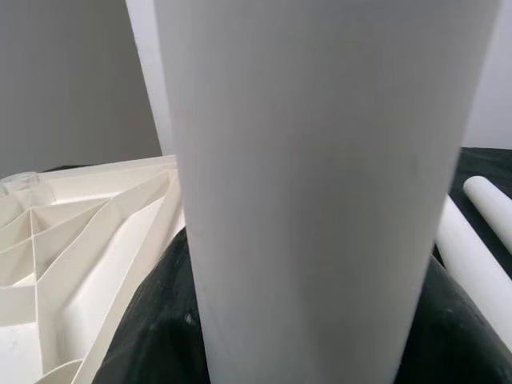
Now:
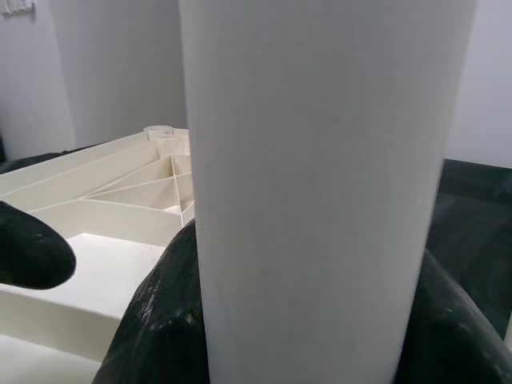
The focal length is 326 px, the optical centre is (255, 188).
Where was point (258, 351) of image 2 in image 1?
out of view
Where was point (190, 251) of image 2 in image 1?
on the gripper
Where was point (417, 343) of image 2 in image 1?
on the gripper
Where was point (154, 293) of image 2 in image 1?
on the gripper
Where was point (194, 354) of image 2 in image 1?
on the gripper
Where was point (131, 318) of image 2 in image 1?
on the gripper
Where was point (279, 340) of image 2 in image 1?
out of view
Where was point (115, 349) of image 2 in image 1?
on the gripper
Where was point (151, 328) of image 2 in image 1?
on the gripper
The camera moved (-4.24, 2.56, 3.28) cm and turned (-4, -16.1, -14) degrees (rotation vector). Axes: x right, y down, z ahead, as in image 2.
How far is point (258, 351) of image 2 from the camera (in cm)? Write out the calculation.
In image 1: out of view, so can't triangulate
Depth by eye ~ 5.6 cm
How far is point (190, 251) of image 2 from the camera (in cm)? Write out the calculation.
In image 1: it moves with the camera, so can't triangulate
Depth by eye ~ 6.5 cm
